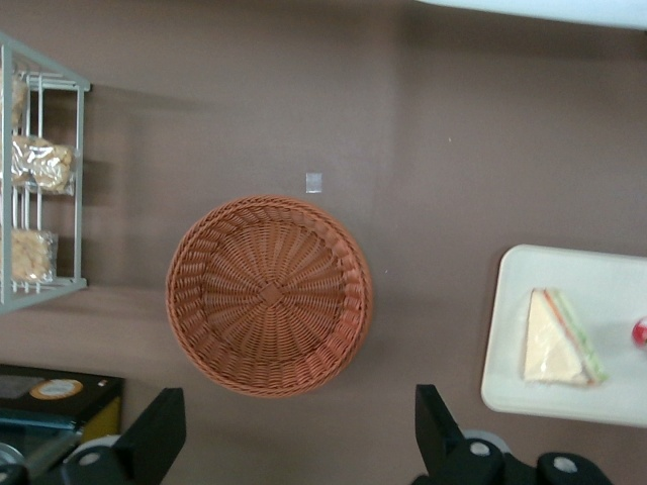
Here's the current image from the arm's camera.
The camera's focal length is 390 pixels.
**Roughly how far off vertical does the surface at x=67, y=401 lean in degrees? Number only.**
1

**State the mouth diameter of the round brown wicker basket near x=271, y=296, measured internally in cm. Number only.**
27.5

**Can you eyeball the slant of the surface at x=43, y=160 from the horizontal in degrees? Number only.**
15

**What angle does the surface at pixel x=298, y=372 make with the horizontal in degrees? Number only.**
53

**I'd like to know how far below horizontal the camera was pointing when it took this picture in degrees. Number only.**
86

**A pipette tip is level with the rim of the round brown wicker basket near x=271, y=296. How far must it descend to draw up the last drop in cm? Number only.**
4.6

